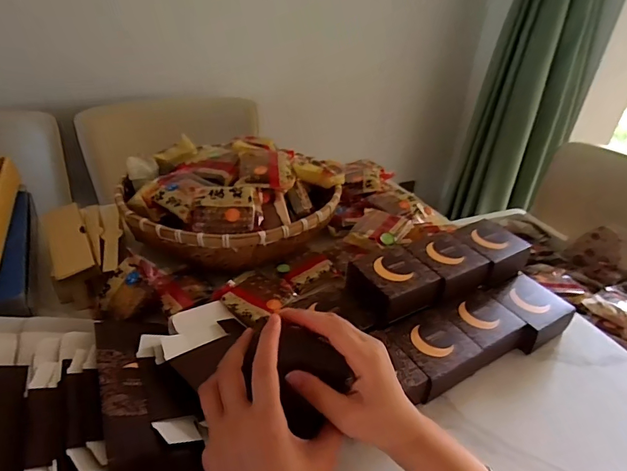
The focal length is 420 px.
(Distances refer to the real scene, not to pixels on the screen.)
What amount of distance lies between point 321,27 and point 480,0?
0.55 m

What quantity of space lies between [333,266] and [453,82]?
1219 mm

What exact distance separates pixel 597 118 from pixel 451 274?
1.30 meters

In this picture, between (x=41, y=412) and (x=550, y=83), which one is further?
(x=550, y=83)

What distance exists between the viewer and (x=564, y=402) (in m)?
0.49

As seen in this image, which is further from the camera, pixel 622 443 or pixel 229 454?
pixel 622 443

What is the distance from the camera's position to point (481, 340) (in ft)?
1.67

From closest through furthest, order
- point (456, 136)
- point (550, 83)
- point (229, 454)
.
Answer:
point (229, 454)
point (550, 83)
point (456, 136)

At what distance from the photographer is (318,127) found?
159.2 centimetres

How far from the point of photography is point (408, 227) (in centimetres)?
67.7

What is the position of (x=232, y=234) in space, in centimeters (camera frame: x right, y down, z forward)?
(-10.8, -0.1, 55.8)

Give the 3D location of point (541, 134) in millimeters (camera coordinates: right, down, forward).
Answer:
(709, -315, 1304)

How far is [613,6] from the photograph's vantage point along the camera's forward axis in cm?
112.1

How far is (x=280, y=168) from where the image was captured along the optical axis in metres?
0.62

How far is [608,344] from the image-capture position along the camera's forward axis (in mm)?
562

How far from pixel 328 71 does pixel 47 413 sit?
1361mm

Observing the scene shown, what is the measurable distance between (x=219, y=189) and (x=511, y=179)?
110.9cm

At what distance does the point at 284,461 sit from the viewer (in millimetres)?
304

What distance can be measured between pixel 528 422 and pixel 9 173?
813 mm

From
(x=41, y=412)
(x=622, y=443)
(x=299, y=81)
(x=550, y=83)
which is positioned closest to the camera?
(x=41, y=412)

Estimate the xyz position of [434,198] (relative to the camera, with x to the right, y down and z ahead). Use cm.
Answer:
(52.6, -15.9, 182.2)

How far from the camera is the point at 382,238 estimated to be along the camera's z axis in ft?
2.12

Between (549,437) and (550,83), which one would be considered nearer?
(549,437)
